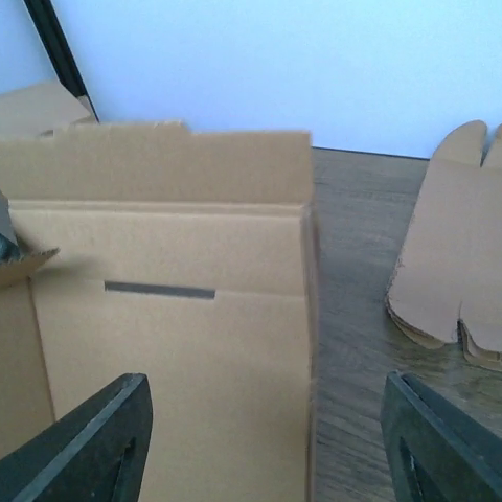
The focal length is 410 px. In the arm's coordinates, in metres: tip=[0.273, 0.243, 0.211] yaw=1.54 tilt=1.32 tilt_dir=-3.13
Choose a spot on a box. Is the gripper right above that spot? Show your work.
Box: pixel (168, 356)
Spot straight below the gripper: below the picture
Gap right in the picture ~ -0.050 m
Gap up in the picture ~ 0.054 m
Picture right, in the arm's axes = (cos(yaw), sin(yaw)) = (cos(1.54), sin(1.54)) = (0.031, 1.000)
Picture up, in the arm's axes = (-sin(yaw), cos(yaw)) = (-1.000, 0.031)
Move = gap right * picture right + gap up * picture up = -0.050 * (0.031, 1.000) + 0.054 * (-1.000, 0.031) = (-0.056, -0.048) m
New position = tip + move = (0.273, 0.243) + (-0.056, -0.048) = (0.217, 0.195) m
Distance to move = sqrt((-0.056)**2 + (-0.048)**2) = 0.074 m
Lined up (within 0.02 m)? 0.074 >= 0.02, so no
